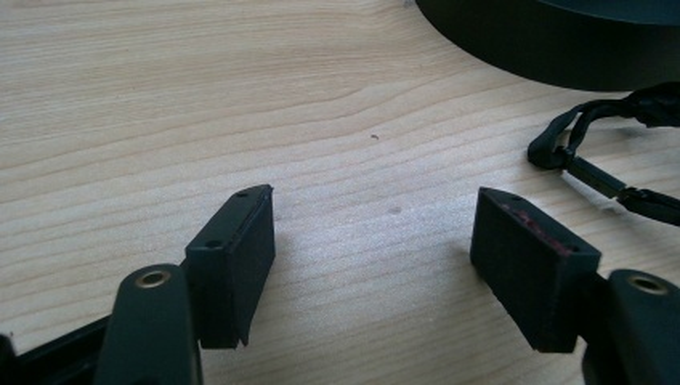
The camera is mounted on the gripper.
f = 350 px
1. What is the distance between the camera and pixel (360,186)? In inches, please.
~4.7 in
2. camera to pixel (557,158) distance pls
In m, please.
~0.117 m
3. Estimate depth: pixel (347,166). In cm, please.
~12.3 cm
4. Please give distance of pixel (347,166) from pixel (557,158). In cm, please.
~7.1 cm
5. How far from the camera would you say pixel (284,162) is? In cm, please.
~12.3 cm
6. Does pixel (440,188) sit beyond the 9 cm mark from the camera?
yes
